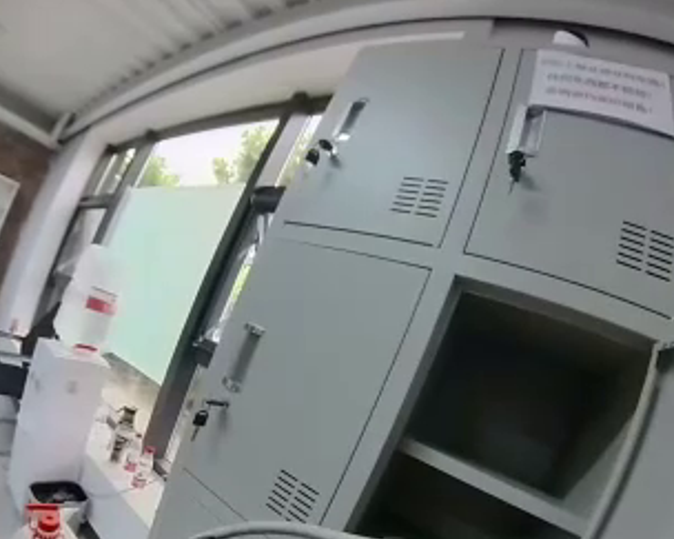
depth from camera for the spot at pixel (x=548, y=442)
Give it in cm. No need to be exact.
The depth is 58 centimeters.
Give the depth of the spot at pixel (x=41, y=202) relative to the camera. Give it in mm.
3015 millimeters, roughly.
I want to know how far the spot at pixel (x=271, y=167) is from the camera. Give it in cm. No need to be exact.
That's 184 centimeters.
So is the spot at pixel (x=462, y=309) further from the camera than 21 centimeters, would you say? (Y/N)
Y
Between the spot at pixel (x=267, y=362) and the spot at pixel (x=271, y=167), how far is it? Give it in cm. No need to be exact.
Somewhere around 156 centimeters.
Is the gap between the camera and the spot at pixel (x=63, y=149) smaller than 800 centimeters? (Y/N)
Y
